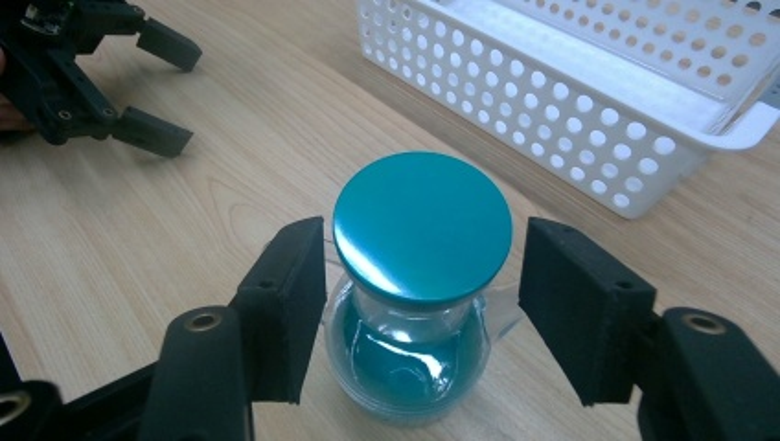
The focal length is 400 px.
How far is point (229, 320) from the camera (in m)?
0.065
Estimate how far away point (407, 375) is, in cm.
13.2
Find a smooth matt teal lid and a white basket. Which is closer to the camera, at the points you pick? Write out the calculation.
Smooth matt teal lid: at (420, 215), depth ≈ 9.7 cm
White basket: at (615, 118), depth ≈ 19.6 cm
Compare the depths: 9.7 < 19.6
Closer: smooth matt teal lid
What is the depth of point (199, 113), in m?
0.295
